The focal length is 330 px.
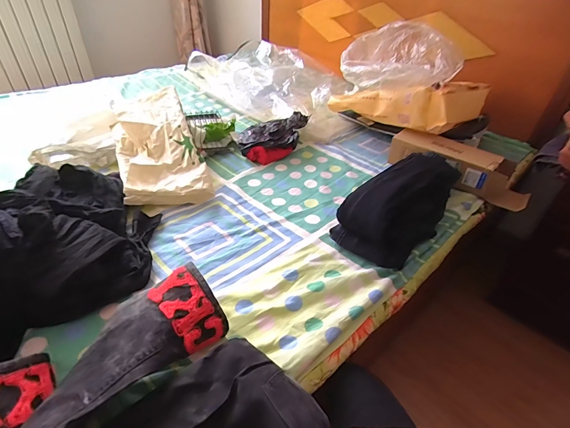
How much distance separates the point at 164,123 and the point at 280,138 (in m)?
0.340

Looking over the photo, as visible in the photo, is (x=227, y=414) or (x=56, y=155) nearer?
(x=227, y=414)

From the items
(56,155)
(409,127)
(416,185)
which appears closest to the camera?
(416,185)

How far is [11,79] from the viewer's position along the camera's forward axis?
1.865 metres

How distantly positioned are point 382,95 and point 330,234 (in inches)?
21.05

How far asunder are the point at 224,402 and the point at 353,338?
0.265 meters

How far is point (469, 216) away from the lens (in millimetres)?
862

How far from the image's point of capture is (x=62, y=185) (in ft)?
2.404

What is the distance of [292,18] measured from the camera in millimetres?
1769

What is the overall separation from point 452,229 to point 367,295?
0.341 m

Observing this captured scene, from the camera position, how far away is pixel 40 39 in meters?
1.857

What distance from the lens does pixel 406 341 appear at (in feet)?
3.583

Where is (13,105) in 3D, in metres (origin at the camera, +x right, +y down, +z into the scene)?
(-1.061, -0.424, 1.309)

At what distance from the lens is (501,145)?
3.861ft

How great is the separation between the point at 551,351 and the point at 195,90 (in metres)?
1.639

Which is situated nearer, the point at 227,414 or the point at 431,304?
the point at 227,414

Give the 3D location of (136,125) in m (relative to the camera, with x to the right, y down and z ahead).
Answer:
(-0.416, -0.248, 0.935)

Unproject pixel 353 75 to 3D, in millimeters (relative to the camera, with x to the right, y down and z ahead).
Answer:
(231, -466, 1122)

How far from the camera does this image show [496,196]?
0.896m

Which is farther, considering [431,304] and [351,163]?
[431,304]

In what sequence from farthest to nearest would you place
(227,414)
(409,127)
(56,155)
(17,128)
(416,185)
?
(17,128) → (409,127) → (56,155) → (416,185) → (227,414)

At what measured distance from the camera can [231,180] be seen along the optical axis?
0.931m

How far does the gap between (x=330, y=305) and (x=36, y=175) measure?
67.8cm
